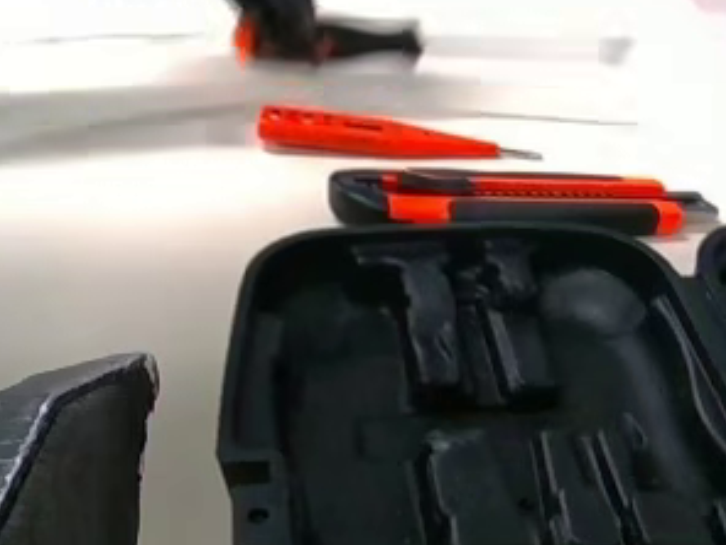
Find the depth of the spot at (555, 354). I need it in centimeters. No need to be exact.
The z-distance from the camera to the spot at (555, 354) is 30 cm.
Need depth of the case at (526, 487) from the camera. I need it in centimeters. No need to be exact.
The distance between the lens and the case at (526, 487) is 25 cm.
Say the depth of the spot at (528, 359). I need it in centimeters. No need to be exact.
The spot at (528, 359) appears at a camera distance of 30 cm.
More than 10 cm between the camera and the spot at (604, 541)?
Yes
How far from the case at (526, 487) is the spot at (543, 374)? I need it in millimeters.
Going straight from the spot at (543, 374) to the case at (526, 487) covers 46 mm.
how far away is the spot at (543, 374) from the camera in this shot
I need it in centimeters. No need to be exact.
The spot at (543, 374) lies at roughly 29 cm from the camera.
